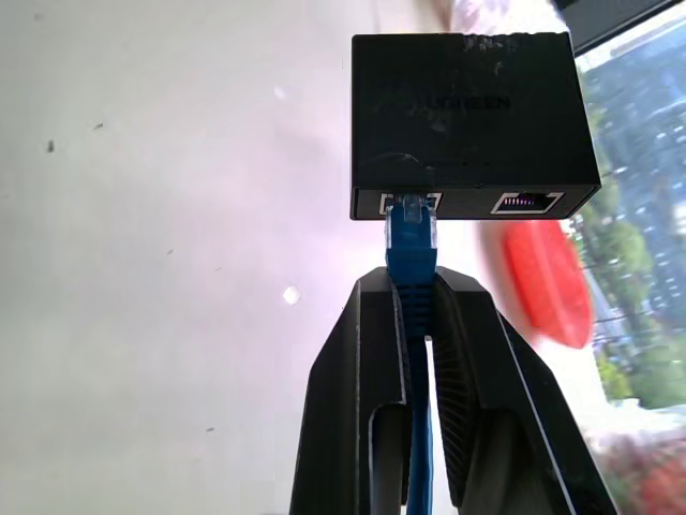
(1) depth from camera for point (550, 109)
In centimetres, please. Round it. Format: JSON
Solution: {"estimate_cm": 10}
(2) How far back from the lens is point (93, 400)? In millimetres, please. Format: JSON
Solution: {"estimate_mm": 117}
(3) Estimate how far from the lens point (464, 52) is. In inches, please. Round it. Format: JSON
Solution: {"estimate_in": 4}
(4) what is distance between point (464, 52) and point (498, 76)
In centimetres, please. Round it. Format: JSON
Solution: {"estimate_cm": 1}
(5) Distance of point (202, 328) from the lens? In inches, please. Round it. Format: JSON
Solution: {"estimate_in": 6}
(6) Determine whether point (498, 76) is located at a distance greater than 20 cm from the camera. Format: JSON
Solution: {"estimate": false}
